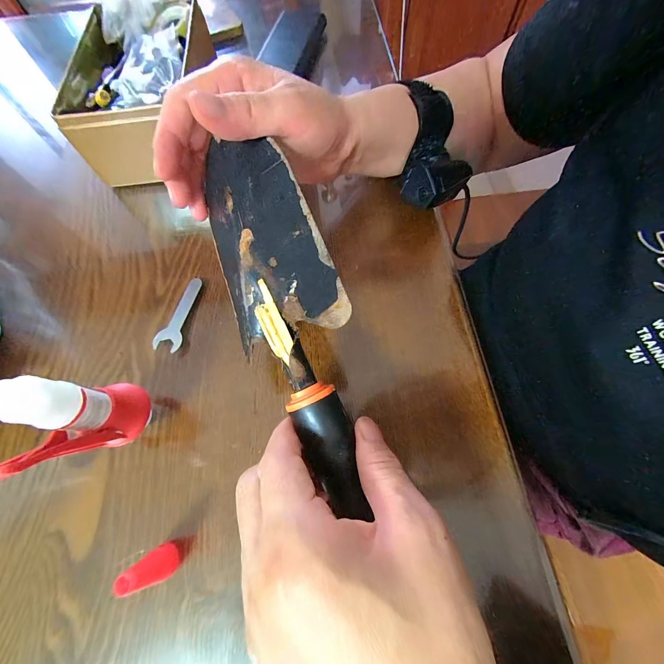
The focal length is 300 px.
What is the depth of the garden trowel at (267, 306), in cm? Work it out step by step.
Edges: (245, 141), (349, 518)
Actual size across the line of sight: about 22.1 cm
Size in pixels = sqrt((349 - 245)^2 + (518 - 141)^2) = 391 px
Depth = focal length * actual size / size in pixels = 300 * 22.1 / 391 = 17.0 cm
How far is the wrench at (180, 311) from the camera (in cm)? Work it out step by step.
Edges: (200, 278), (154, 350)
Actual size across the line of sight: about 7.3 cm
Size in pixels = sqrt((200 - 154)^2 + (350 - 278)^2) = 85 px
Depth = focal length * actual size / size in pixels = 300 * 7.3 / 85 = 25.8 cm
